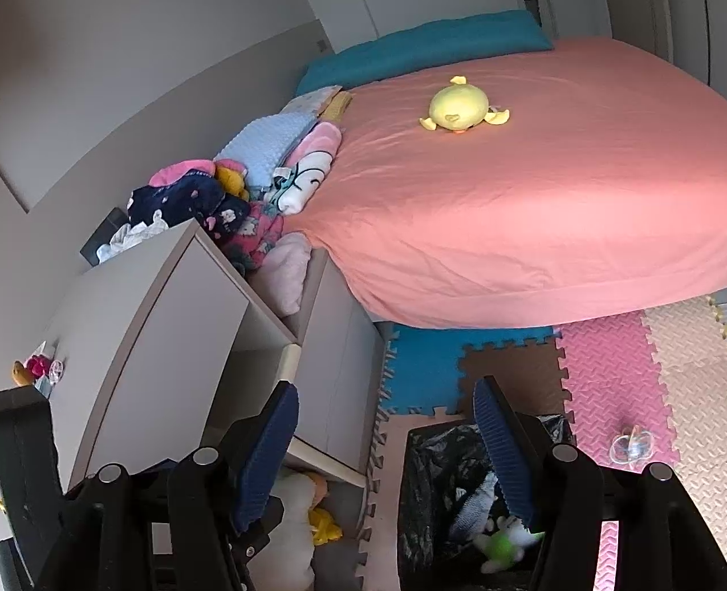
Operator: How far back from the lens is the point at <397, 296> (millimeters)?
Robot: Its depth is about 913 millimeters.
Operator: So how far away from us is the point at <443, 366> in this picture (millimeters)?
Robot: About 1013 millimeters from the camera.
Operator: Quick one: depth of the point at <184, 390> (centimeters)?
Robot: About 42 centimeters from the camera.
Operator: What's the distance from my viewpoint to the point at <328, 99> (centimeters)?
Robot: The point at <328, 99> sits about 141 centimeters away.
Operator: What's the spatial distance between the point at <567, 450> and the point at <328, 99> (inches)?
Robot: ~65 inches
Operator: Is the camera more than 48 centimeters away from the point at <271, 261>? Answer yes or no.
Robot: Yes
